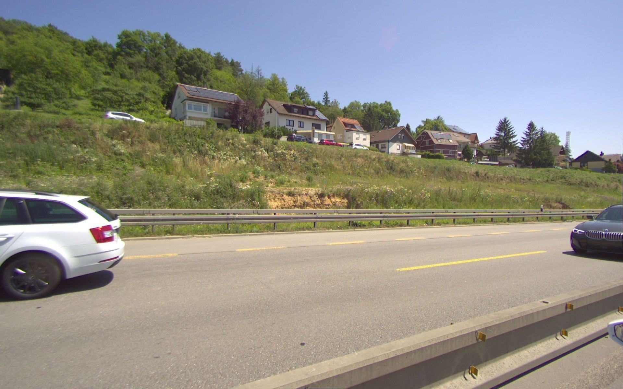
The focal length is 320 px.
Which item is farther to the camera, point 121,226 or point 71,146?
point 71,146

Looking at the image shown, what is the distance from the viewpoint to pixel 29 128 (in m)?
23.0

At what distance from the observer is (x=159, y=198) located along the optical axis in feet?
47.4

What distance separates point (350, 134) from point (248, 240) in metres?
67.2

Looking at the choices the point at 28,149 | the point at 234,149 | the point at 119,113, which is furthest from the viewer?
the point at 234,149

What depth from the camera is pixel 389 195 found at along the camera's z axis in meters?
22.7

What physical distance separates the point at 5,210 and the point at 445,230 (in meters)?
14.3

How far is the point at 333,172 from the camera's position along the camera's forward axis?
40298 mm

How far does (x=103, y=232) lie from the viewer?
4846 mm

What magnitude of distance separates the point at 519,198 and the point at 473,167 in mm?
40103

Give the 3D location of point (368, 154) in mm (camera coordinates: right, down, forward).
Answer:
(8428, -6412, 49749)

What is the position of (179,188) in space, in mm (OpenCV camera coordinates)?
(-6544, -397, 15583)

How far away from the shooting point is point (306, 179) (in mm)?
28209

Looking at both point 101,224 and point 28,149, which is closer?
point 101,224

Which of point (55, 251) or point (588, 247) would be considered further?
point (588, 247)

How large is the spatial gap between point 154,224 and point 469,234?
12.0 m

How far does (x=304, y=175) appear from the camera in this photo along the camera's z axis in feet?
97.3

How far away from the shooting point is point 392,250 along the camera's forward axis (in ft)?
28.7

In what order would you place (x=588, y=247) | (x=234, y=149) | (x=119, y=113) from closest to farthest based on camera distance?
(x=588, y=247), (x=119, y=113), (x=234, y=149)

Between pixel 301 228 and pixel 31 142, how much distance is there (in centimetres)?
2030

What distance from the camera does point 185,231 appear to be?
11244 mm

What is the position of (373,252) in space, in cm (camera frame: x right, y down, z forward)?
(158, 141, 844)

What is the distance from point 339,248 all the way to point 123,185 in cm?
1018
